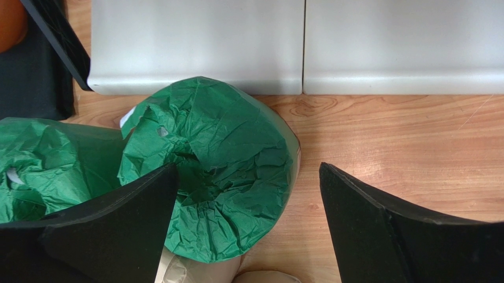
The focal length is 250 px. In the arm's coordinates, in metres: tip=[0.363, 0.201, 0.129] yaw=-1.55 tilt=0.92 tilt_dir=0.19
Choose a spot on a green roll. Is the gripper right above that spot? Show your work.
Green roll: pixel (207, 129)
Where the gripper would land: (247, 169)
Error right in the picture ≈ -0.020 m
Error up in the picture ≈ 0.023 m
Picture right, in the arm's axes = (cos(yaw), sin(yaw)) = (cos(-1.55), sin(-1.55)) = (0.021, -1.000)
Picture up, in the arm's axes = (-sin(yaw), cos(yaw)) = (1.000, 0.021)
Move = error right × picture right + error up × picture up = -0.020 × (0.021, -1.000) + 0.023 × (1.000, 0.021) = (0.023, 0.020) m
Goal = tip + move = (0.363, 0.201) + (0.023, 0.020) = (0.386, 0.221) m
Distance to move = √(0.023² + 0.020²) = 0.030 m
Lined up (within 0.02 m)? 0.030 ≥ 0.02, so no
